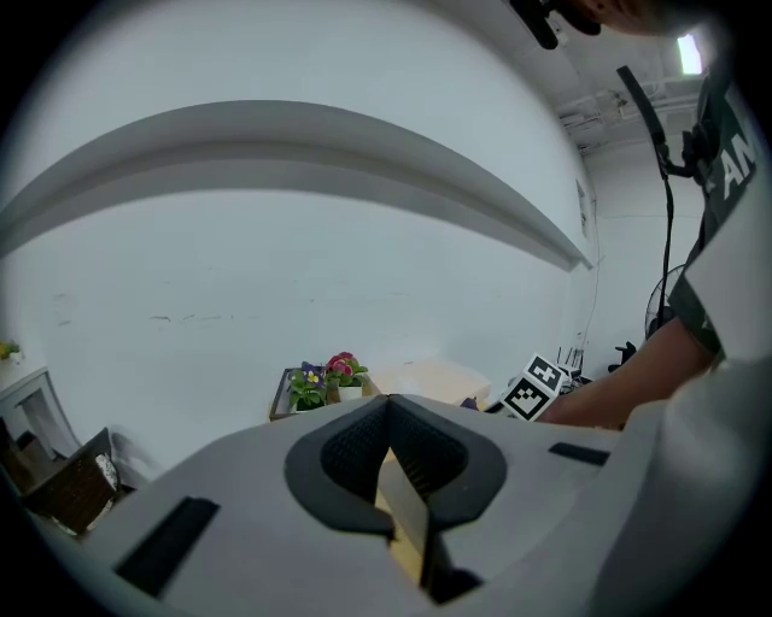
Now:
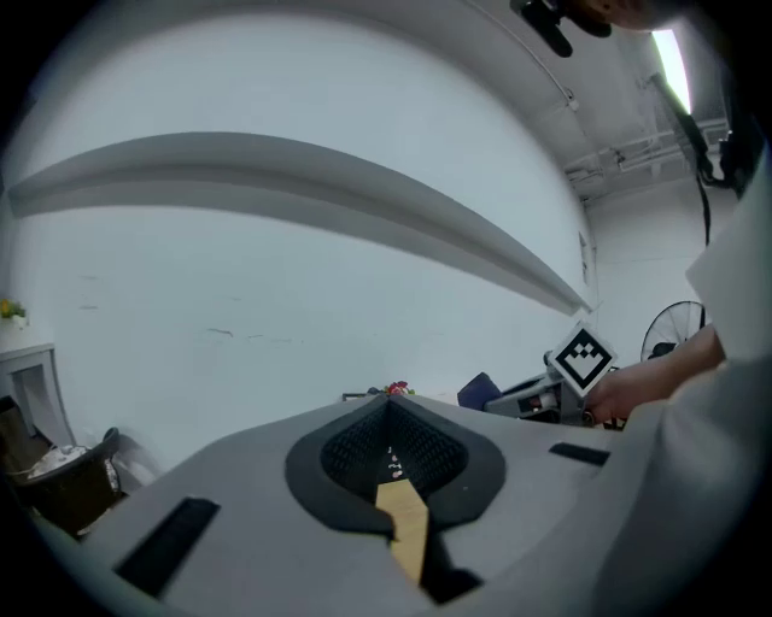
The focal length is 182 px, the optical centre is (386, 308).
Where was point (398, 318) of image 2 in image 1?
[337, 278]
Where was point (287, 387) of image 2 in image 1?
[226, 366]
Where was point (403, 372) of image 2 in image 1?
[352, 341]
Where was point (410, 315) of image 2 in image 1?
[352, 272]
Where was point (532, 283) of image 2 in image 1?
[521, 231]
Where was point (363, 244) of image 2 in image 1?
[283, 195]
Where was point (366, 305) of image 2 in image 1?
[293, 266]
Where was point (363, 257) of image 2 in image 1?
[284, 211]
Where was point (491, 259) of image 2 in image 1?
[463, 200]
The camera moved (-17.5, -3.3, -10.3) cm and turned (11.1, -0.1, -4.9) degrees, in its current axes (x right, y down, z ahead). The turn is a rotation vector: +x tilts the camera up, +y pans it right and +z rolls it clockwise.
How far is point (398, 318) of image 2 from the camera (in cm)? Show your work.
In image 1: (337, 278)
Lens distortion: small
With the camera's turn undone = (337, 278) rotated by (-11.1, 0.1, 4.9) degrees = (339, 310)
Shift in x = 339 - 398 = -59 px
Pixels from centre = 339 - 386 = -47 px
Depth = (focal length * move right - pixels from centre * move ahead) / shift = (182 * (-17.5) - (-47) * (-10.3)) / (-59) = (-3185 - 484.1) / (-59) = -3669.1 / (-59) = 62.2 cm
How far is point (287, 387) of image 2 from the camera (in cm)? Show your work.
In image 1: (226, 366)
Lens distortion: too large to triangulate
Estimated depth ≈ 46.7 cm
